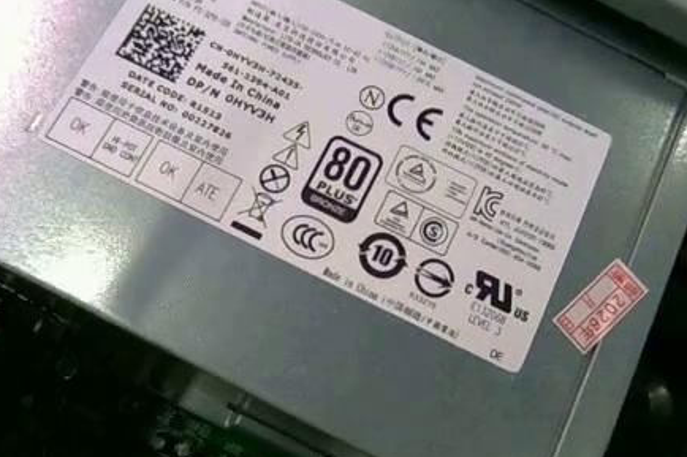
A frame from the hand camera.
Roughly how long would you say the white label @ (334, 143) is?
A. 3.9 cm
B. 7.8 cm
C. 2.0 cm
B.
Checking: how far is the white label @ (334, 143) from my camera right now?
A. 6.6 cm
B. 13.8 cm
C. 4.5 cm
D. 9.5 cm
D.
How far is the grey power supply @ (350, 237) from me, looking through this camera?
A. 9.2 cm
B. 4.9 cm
A.
